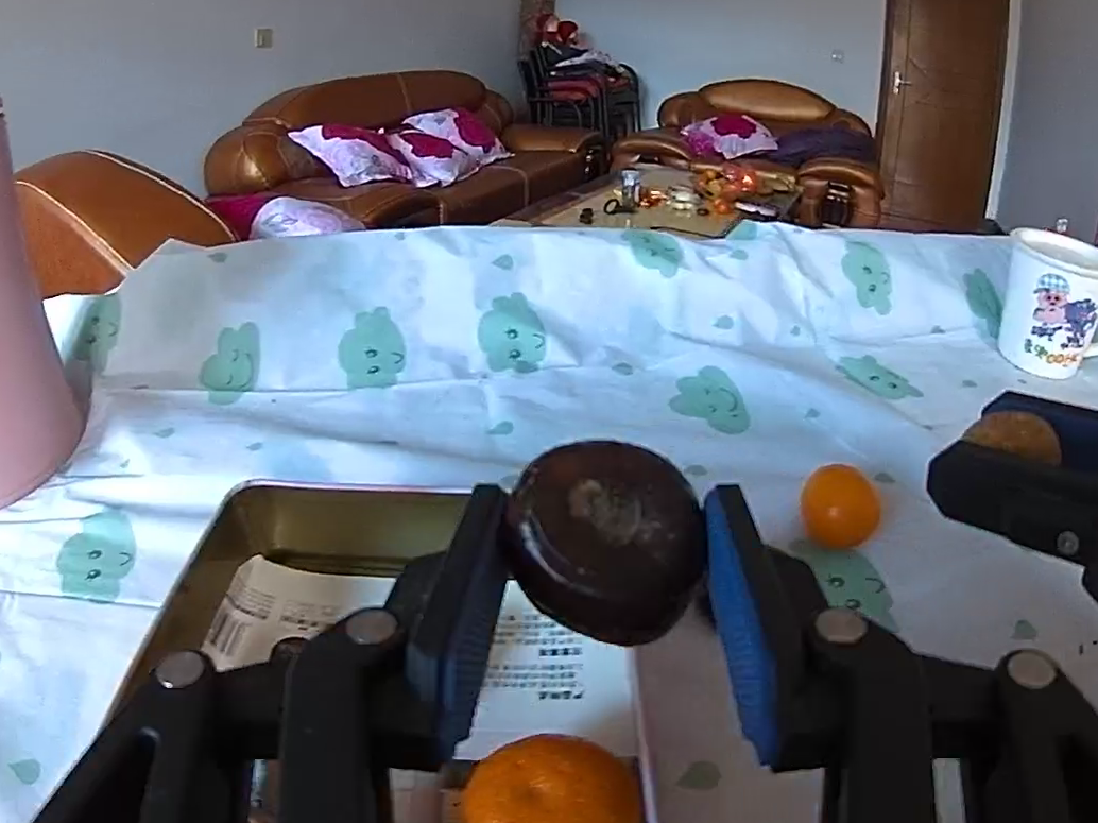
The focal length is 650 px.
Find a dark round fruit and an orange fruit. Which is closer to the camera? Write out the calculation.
Dark round fruit: at (603, 535), depth ≈ 10.5 cm
Orange fruit: at (550, 809), depth ≈ 12.6 cm
Depths: 10.5 < 12.6
Answer: dark round fruit
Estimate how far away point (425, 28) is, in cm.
341.3
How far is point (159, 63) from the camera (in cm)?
193.1
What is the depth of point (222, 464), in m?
0.278
